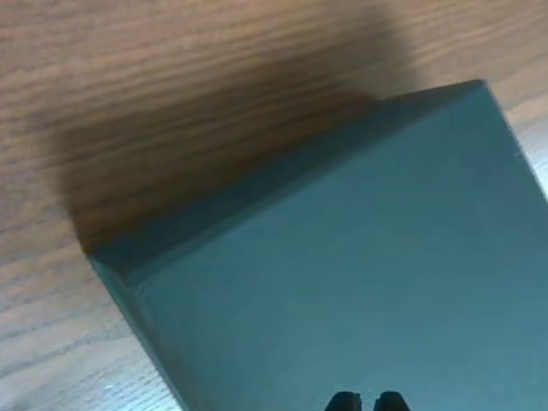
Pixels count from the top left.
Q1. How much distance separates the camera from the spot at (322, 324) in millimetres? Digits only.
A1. 216

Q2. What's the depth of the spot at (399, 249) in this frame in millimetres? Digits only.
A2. 231

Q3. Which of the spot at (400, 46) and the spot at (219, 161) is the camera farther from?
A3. spot at (400, 46)

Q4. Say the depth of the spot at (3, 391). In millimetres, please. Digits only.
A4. 247

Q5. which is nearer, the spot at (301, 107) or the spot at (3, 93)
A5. spot at (3, 93)

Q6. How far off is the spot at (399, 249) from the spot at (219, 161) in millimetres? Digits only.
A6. 111

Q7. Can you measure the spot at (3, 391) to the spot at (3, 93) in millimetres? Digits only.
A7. 130

